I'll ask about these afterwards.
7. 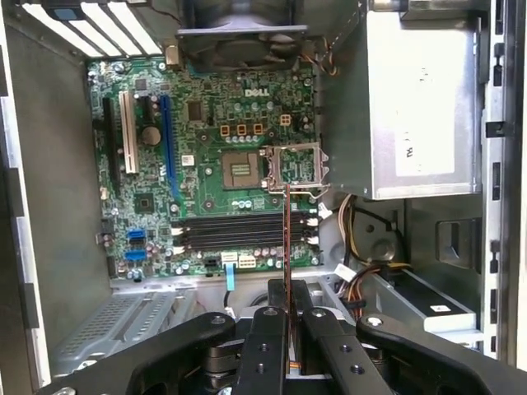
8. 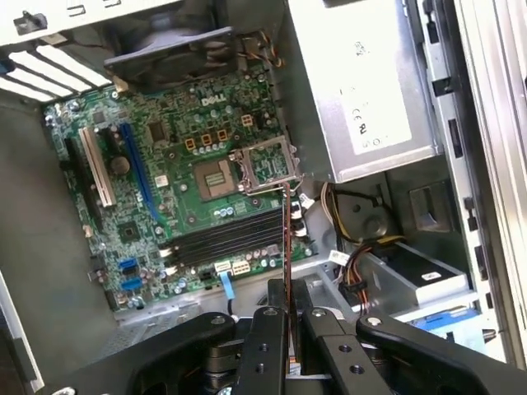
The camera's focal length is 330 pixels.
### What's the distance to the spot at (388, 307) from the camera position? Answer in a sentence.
Measured from the camera, the spot at (388, 307) is 31.5cm away.

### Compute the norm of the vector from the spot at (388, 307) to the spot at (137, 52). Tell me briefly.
Straight-line distance, the spot at (388, 307) to the spot at (137, 52): 30.5cm.

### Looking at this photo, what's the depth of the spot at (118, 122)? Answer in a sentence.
The spot at (118, 122) lies at roughly 35.5cm from the camera.

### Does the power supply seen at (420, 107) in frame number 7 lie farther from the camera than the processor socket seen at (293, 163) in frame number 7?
No.

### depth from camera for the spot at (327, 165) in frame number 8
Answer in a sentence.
Along the camera's viewing axis, the spot at (327, 165) in frame number 8 is 24.0cm out.

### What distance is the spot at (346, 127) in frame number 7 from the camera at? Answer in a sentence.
In camera coordinates, the spot at (346, 127) in frame number 7 has a depth of 28.3cm.

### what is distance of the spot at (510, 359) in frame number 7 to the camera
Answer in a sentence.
From where the picture was taken, the spot at (510, 359) in frame number 7 is about 23.6cm away.

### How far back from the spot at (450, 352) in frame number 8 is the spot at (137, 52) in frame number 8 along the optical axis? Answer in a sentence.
Depth-wise, the spot at (137, 52) in frame number 8 exceeds the spot at (450, 352) in frame number 8 by 12.7cm.

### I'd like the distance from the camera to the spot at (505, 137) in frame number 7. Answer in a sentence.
The depth of the spot at (505, 137) in frame number 7 is 22.3cm.

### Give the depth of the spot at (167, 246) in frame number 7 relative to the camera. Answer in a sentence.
From where the picture was taken, the spot at (167, 246) in frame number 7 is about 37.3cm away.

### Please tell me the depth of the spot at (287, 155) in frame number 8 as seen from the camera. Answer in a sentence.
The depth of the spot at (287, 155) in frame number 8 is 34.3cm.

